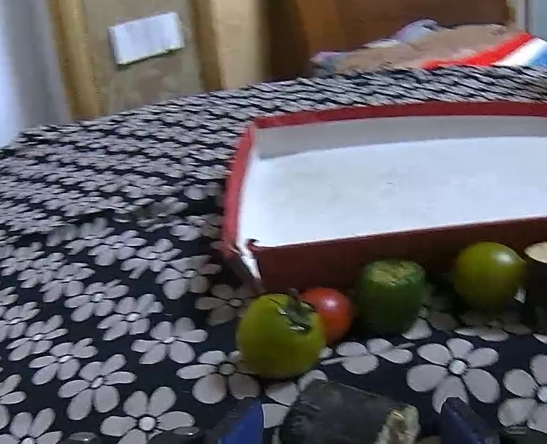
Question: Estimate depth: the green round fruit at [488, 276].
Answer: It's 19.6 cm away.

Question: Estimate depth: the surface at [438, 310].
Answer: It's 21.8 cm away.

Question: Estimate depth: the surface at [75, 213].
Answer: It's 38.9 cm away.

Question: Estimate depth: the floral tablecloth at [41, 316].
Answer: It's 26.1 cm away.

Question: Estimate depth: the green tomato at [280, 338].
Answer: It's 17.3 cm away.

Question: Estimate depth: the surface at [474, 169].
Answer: It's 33.8 cm away.

